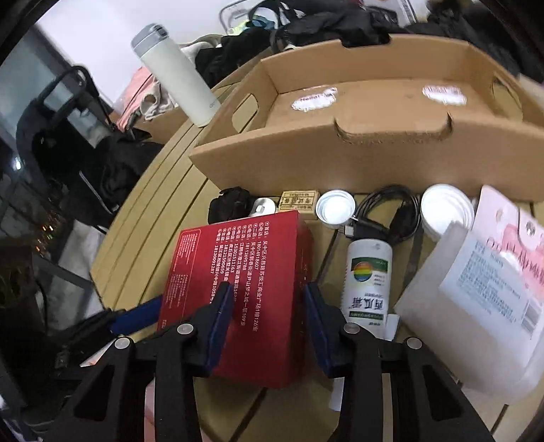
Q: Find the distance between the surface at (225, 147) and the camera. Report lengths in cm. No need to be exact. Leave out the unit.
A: 15
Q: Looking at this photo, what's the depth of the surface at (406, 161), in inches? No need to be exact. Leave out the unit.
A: 4
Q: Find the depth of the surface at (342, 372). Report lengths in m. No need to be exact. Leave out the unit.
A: 0.06
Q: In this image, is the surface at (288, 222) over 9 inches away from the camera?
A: no
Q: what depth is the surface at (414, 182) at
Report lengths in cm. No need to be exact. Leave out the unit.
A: 13
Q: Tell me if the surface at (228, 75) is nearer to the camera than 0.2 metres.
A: no
